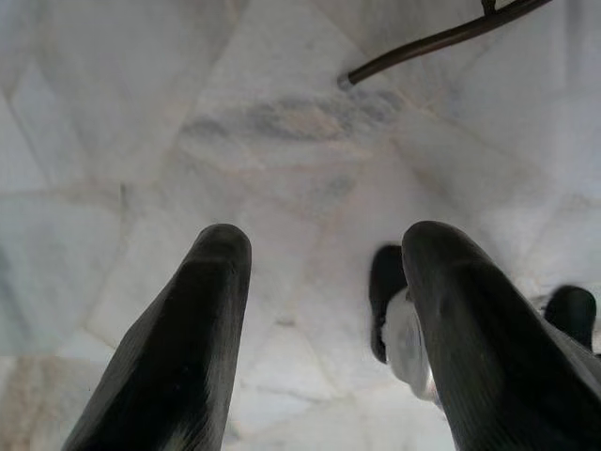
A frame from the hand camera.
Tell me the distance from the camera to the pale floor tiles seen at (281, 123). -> 658 mm
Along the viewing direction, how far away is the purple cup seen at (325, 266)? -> I can't answer that: there isn't a purple cup in the photo.
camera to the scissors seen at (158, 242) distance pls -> I can't tell, because I don't see any scissors.
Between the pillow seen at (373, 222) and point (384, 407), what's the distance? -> I'd need a view that shows the pillow, and this one doesn't.
